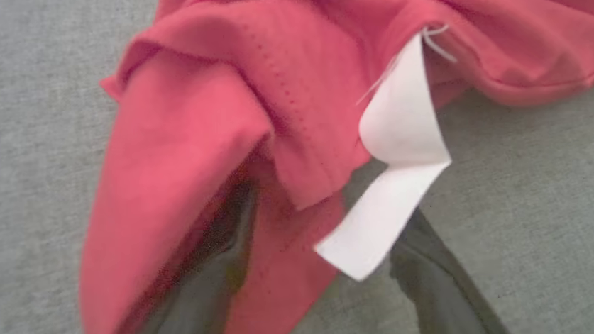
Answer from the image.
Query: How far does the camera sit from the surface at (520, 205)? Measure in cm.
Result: 13.1
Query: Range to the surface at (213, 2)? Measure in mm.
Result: 90
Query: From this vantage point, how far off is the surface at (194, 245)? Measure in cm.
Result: 8.1
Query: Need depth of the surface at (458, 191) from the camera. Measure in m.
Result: 0.128
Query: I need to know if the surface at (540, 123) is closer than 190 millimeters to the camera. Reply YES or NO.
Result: YES
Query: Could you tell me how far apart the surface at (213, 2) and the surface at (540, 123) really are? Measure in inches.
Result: 5.7
